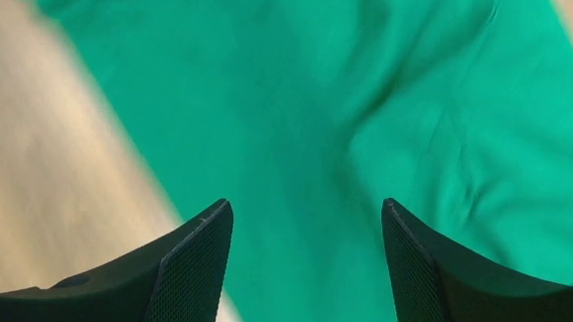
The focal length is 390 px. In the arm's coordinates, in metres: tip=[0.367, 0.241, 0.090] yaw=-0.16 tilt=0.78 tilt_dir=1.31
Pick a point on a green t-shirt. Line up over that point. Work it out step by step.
Green t-shirt: pixel (303, 69)
Where the gripper would land: (297, 180)
Error right in the picture ≈ 0.004 m
Error up in the picture ≈ 0.060 m
Picture right, in the arm's axes = (cos(yaw), sin(yaw)) = (cos(-0.16), sin(-0.16)) = (0.987, -0.159)
Picture up, in the arm's axes = (-sin(yaw), cos(yaw)) = (0.159, 0.987)
Move = error right × picture right + error up × picture up = 0.004 × (0.987, -0.159) + 0.060 × (0.159, 0.987) = (0.013, 0.059) m
Target = tip + move = (0.367, 0.241) + (0.013, 0.059) = (0.380, 0.300) m
Length of the move = √(0.013² + 0.059²) = 0.060 m
Lined up before the move (within 0.02 m)? 0.060 ≥ 0.02, so no
